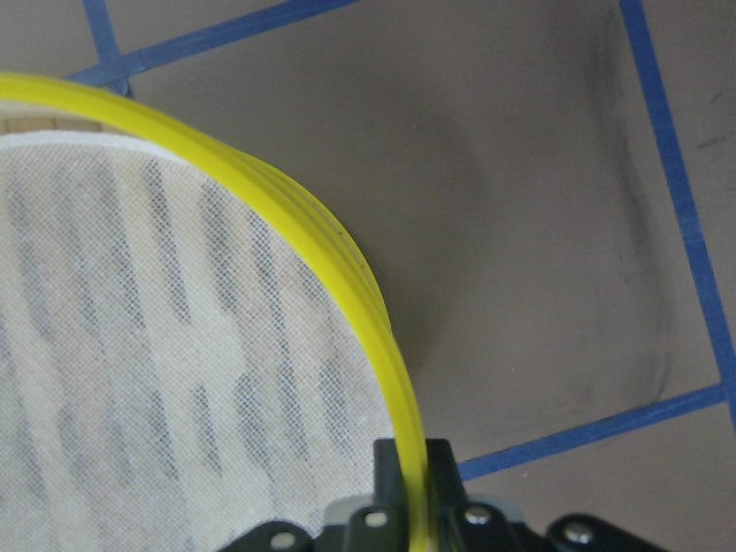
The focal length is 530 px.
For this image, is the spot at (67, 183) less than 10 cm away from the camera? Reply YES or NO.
NO
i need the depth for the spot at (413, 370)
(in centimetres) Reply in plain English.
The estimated depth of the spot at (413, 370) from the camera is 25.9 cm.
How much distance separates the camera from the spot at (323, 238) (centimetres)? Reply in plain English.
Seen from the camera, the spot at (323, 238) lies at a depth of 13.0 cm.
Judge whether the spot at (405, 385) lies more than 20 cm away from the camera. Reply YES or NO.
NO
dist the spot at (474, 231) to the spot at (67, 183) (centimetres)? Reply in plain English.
The spot at (67, 183) lies at a distance from the spot at (474, 231) of about 16.9 cm.
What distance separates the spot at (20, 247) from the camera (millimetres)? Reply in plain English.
The range from the camera to the spot at (20, 247) is 158 mm.
